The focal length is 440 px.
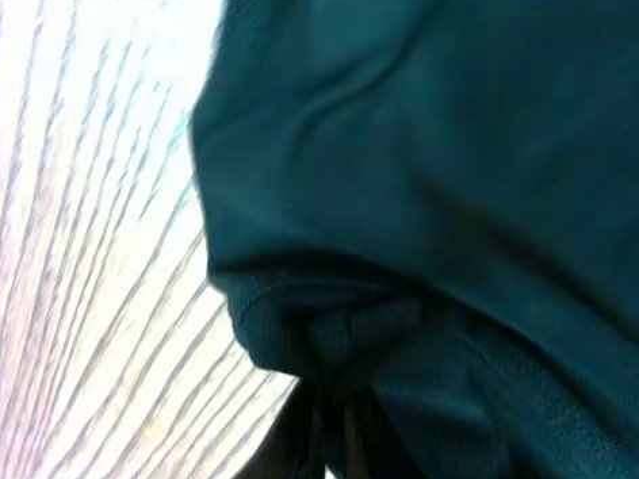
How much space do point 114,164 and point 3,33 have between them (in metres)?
0.04

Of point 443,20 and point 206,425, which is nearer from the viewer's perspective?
point 443,20

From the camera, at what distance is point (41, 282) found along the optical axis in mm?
153

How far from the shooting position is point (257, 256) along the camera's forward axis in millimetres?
120

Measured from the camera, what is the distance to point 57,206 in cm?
13.9

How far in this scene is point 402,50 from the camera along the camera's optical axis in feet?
0.31

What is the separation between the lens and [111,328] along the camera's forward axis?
0.497 feet

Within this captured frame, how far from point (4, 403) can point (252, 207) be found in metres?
0.15

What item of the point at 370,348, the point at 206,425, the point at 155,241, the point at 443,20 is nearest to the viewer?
the point at 443,20

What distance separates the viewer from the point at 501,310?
110mm

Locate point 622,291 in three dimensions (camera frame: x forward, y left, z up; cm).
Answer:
(10.2, -7.2, -1.2)

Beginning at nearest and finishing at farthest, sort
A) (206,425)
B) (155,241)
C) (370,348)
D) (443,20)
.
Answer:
(443,20), (370,348), (155,241), (206,425)

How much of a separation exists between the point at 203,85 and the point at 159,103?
1.5cm

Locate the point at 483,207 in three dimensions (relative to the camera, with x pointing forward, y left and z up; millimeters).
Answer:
(102, -39, 7)

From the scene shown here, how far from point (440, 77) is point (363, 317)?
6.0 centimetres

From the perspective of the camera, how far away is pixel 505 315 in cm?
11.0

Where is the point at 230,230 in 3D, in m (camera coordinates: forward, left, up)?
(0.121, 0.024, 0.002)

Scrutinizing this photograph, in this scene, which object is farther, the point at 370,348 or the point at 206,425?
the point at 206,425

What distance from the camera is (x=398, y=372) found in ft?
0.37

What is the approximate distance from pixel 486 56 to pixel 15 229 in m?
0.15

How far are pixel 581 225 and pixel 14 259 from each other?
0.17 m

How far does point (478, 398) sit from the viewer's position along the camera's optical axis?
11.6 centimetres

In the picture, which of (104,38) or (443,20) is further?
(104,38)
